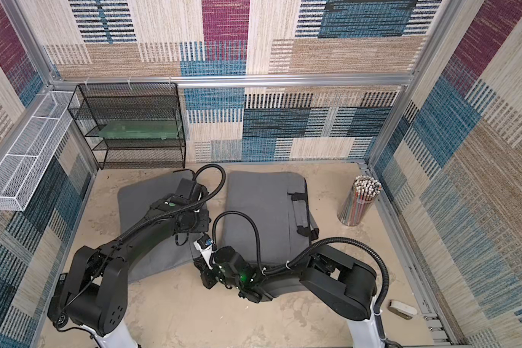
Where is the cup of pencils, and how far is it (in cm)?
(364, 189), 90.0 cm
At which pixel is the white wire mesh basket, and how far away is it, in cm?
(8, 186), 71.3 cm
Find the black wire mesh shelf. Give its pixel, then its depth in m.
(127, 125), 0.996 m
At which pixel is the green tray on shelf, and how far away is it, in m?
(141, 130), 0.951 m
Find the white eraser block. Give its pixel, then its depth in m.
(405, 311), 0.817 m
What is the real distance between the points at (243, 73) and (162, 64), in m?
0.267
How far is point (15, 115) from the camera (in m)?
0.798
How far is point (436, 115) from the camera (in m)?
0.890
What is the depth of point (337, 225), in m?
1.044
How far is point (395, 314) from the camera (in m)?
0.840
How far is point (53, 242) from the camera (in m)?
0.963
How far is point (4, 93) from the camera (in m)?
0.763
